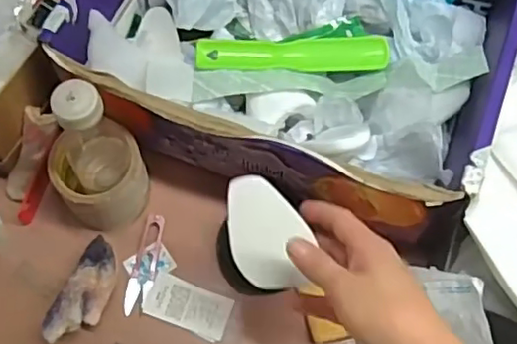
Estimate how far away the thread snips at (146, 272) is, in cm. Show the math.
Edges: (157, 215), (129, 316)
True span ≈ 10.7 cm
Span in the image = sqrt((157 - 129)^2 + (316 - 215)^2) = 105 px
Focal length ≈ 620 px
Depth = focal length * true span / span in the image = 620 * 10.7 / 105 = 63.2 cm
